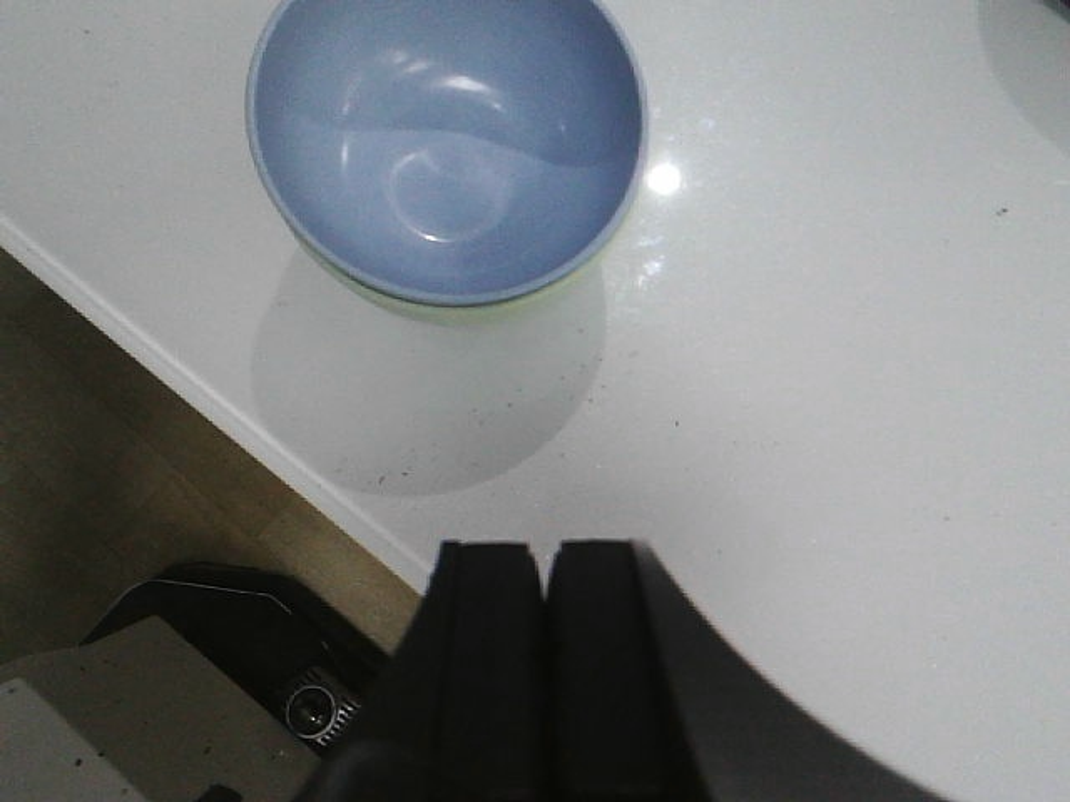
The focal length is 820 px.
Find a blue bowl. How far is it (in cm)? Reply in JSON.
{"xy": [447, 146], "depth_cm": 33.6}
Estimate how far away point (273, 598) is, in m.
0.967
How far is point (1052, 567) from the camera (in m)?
0.304
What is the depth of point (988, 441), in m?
0.318
